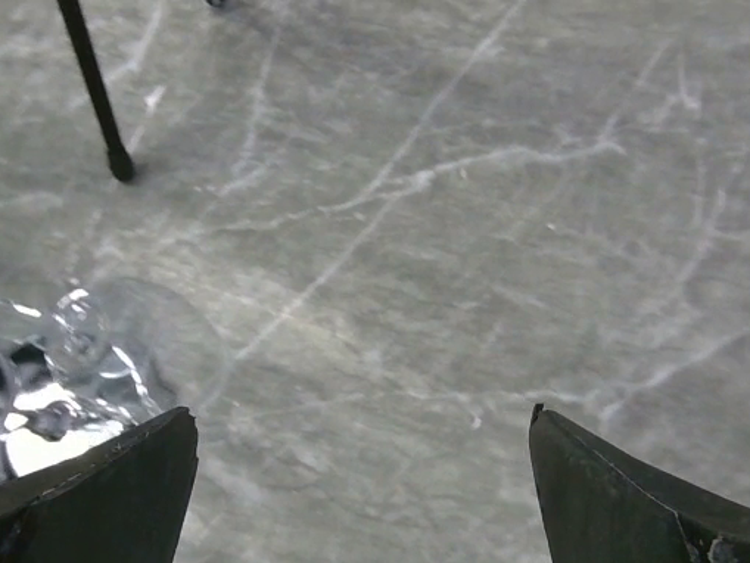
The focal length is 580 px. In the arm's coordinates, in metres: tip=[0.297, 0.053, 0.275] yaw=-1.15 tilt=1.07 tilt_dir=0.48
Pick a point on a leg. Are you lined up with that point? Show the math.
Leg: at (121, 162)
Spot straight below the gripper: (417, 447)
Error right in the image ~ -0.225 m
Error up in the image ~ 0.215 m
Image right, in the arm's axes = (cos(yaw), sin(yaw)) = (cos(-1.15), sin(-1.15)) = (0.408, -0.913)
Image up, in the arm's axes = (-sin(yaw), cos(yaw)) = (0.913, 0.408)
Move = error right * image right + error up * image up = -0.225 * (0.408, -0.913) + 0.215 * (0.913, 0.408) = (0.104, 0.293) m
Goal = tip + move = (0.297, 0.053) + (0.104, 0.293) = (0.401, 0.346) m
Length of the move = sqrt(0.104**2 + 0.293**2) = 0.311 m
Lined up (within 0.02 m)? 0.311 >= 0.02, so no
